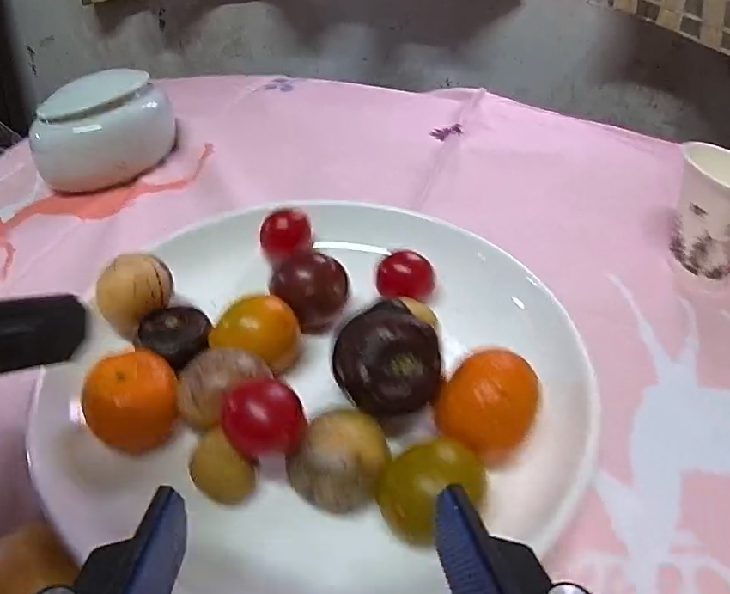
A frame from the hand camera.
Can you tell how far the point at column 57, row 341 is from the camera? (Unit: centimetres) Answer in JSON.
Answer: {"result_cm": 11.9}
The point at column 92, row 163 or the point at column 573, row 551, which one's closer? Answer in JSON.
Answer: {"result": "point at column 573, row 551"}
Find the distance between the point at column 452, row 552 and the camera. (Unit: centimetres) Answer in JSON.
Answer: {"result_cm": 10.0}
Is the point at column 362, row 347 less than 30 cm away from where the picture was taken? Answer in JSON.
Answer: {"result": true}
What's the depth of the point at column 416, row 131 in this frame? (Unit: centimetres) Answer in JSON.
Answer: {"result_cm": 46.6}
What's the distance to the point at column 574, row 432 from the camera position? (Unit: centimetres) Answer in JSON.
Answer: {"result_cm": 20.2}
